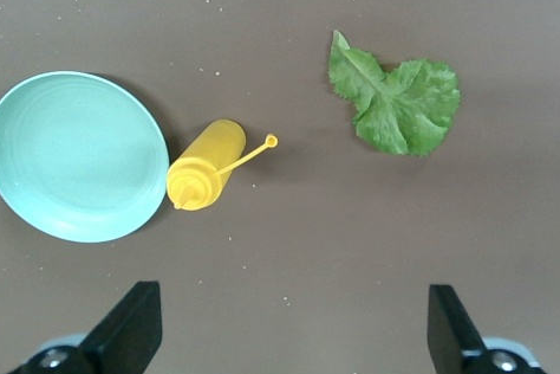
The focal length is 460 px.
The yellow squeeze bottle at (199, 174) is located 0.235m from the end effector's fingertips.
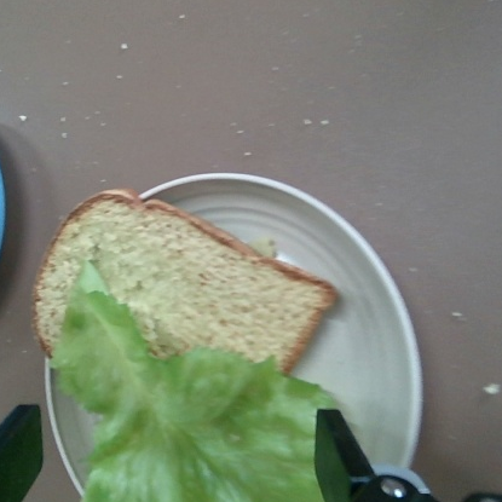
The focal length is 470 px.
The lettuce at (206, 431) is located 0.033m from the end effector's fingertips.
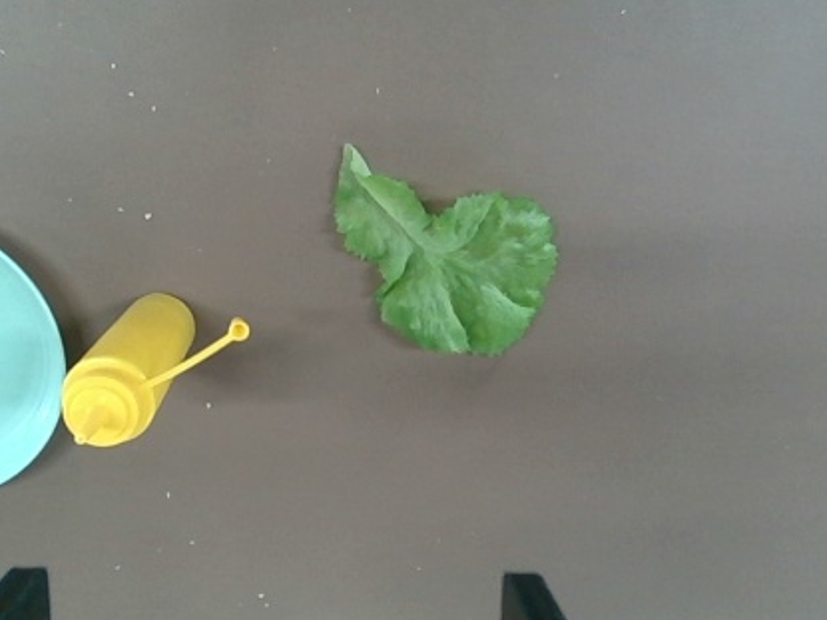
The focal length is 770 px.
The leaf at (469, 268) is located 0.371m from the end effector's fingertips.
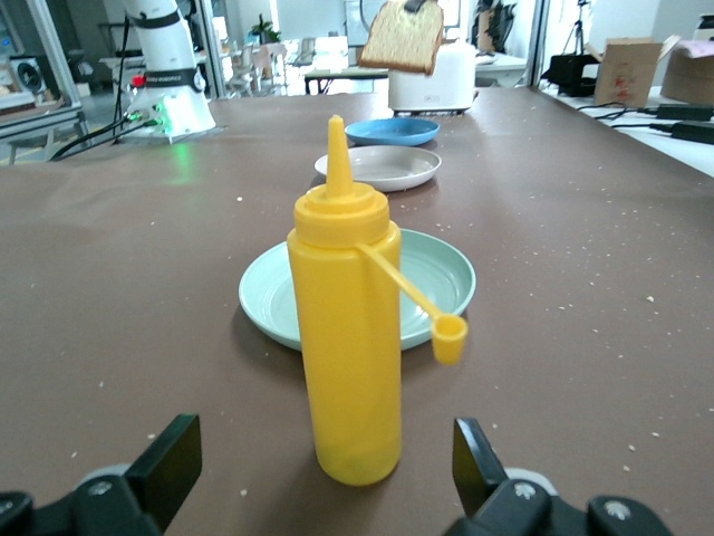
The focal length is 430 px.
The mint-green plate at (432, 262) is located 0.269m from the end effector's fingertips.
